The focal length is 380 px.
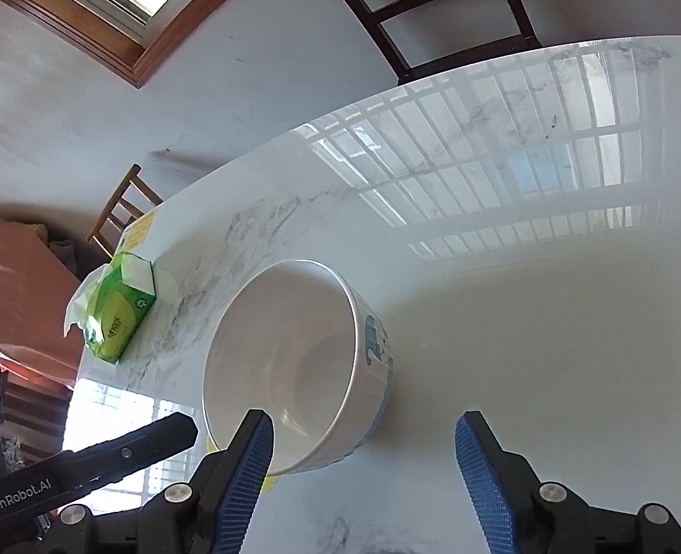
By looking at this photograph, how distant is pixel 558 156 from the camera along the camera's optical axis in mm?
200

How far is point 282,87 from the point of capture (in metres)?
0.967

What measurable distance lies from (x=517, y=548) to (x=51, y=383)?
2.871 m

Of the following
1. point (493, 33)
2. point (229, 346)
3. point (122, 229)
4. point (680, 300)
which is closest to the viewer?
point (680, 300)

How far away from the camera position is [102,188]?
1.479 meters

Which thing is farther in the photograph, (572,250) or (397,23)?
(397,23)

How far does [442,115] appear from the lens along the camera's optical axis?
0.276m

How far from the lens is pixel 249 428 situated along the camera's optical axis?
0.100 m

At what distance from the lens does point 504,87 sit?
0.251 m

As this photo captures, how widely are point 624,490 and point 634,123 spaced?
0.690 feet

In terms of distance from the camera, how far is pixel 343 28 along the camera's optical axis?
775 millimetres

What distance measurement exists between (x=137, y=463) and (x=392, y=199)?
22.8cm

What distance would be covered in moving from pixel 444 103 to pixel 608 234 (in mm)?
177

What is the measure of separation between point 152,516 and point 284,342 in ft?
0.571

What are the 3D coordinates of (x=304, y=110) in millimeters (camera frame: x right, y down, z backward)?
(-107, -487, -1038)

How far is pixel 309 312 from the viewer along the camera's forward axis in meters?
0.226

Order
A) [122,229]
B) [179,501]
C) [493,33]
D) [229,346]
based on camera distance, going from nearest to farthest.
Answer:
1. [179,501]
2. [229,346]
3. [493,33]
4. [122,229]

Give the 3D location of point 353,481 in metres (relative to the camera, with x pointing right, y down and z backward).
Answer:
(0.006, 0.114, -0.192)

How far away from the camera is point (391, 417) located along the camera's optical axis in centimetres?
19.7

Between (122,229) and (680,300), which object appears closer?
(680,300)

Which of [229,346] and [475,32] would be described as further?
[475,32]

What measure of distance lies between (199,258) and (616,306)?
406 millimetres

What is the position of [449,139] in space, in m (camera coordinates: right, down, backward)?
(0.078, -0.103, -0.261)
